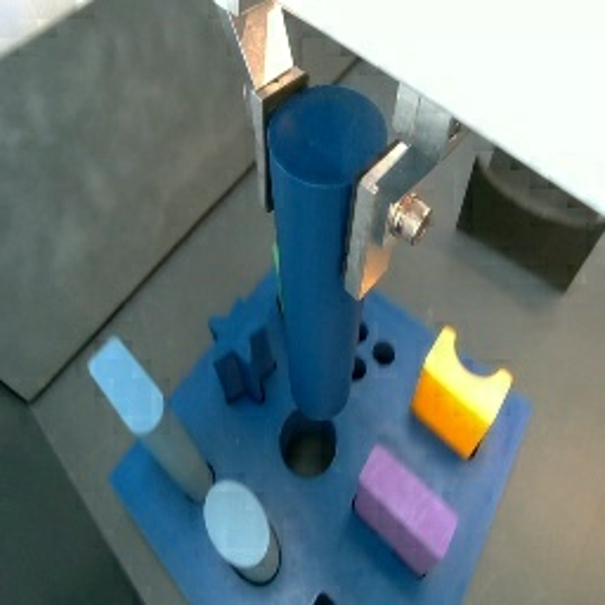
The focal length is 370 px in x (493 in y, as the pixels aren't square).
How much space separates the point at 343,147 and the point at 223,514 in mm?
164

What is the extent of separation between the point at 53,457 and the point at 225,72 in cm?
37.9

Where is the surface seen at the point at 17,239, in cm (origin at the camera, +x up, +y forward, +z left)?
(4.8, 35.6, 27.0)

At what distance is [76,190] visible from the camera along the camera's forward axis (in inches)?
15.09

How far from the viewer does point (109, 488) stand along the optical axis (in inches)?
12.70

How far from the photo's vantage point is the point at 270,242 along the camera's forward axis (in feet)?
1.434

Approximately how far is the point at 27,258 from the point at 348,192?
1.207 ft

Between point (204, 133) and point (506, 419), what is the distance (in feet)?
1.298

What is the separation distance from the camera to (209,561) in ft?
0.805

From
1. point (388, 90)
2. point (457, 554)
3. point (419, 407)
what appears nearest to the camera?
point (457, 554)

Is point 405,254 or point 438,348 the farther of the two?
point 405,254

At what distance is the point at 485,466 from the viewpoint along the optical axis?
258 millimetres

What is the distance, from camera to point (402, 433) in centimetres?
27.4

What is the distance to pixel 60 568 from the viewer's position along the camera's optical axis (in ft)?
0.805

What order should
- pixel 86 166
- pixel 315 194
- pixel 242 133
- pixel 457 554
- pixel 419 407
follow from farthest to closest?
pixel 242 133
pixel 86 166
pixel 419 407
pixel 457 554
pixel 315 194

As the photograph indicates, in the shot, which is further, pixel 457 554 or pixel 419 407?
pixel 419 407

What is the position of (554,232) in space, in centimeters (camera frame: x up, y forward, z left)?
(5.2, 35.0, -24.7)

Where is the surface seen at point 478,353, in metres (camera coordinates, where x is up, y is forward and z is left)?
(-0.035, 0.352, -0.175)

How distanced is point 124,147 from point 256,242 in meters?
0.165

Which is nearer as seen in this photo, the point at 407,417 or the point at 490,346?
the point at 407,417

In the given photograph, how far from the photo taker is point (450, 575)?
0.230 m

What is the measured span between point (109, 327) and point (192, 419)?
16.9cm

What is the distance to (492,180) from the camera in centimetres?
36.6
